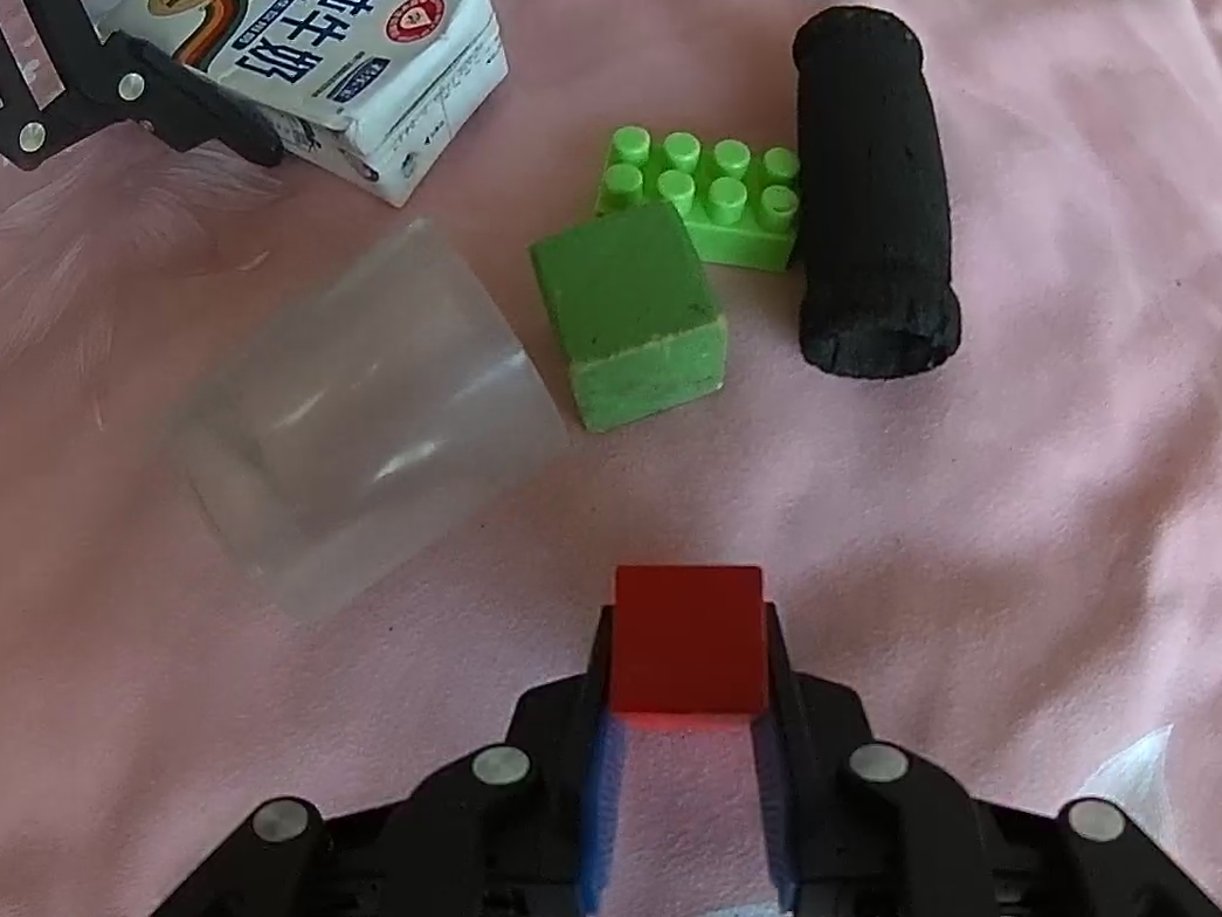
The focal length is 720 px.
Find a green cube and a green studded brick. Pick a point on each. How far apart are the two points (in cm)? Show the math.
Green cube: at (629, 315), depth: about 12.2 cm
Green studded brick: at (712, 192), depth: about 14.1 cm
Offset in the image plane: about 3.4 cm
Depth offset = 14.1 - 12.2 = 1.9 cm
Distance = sqrt(offset in the image plane^2 + depth offset^2) = sqrt(3.4^2 + 1.9^2) = 3.9 cm
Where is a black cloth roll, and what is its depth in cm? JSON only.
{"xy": [870, 192], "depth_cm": 13.1}
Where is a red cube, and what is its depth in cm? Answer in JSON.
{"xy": [687, 654], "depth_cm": 9.0}
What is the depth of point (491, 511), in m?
0.135
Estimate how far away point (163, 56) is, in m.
0.120
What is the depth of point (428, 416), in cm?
10.1
